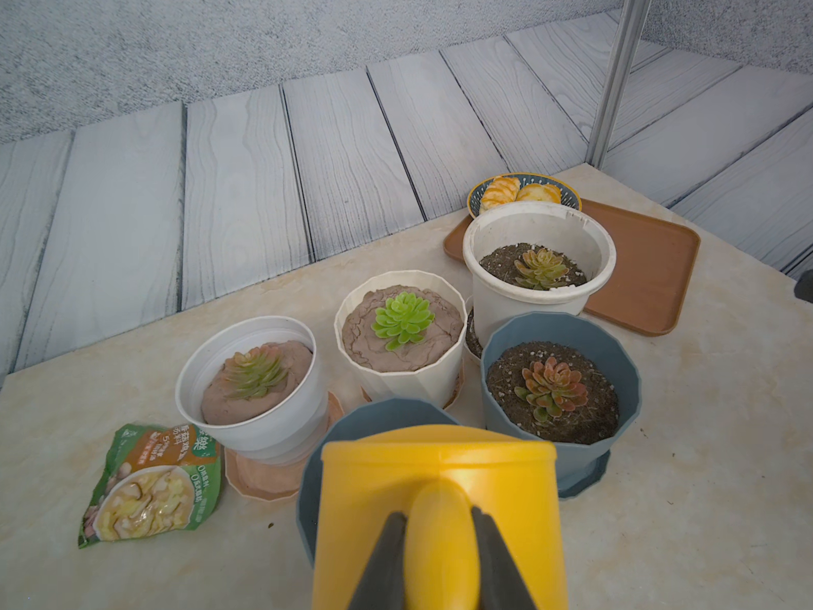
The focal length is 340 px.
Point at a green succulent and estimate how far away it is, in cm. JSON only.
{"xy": [405, 315], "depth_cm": 34.7}
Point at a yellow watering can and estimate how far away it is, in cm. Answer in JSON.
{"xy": [439, 528], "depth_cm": 6.3}
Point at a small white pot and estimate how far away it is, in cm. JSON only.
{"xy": [429, 384], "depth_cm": 33.4}
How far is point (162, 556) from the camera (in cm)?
34.1
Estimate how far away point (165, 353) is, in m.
0.497
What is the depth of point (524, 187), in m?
0.618
